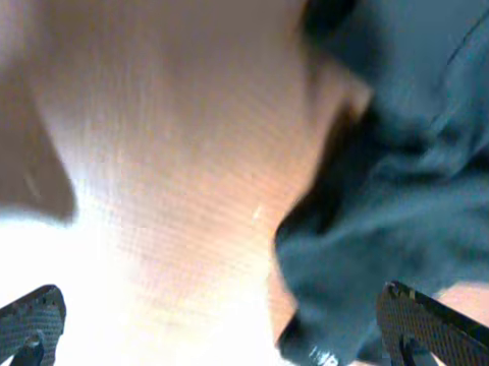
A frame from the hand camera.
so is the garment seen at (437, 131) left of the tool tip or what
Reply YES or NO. NO
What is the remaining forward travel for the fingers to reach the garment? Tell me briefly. 4.0 inches in the pointing direction.
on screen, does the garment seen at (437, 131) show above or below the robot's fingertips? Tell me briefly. The garment seen at (437, 131) appears above the robot's fingertips in the picture.
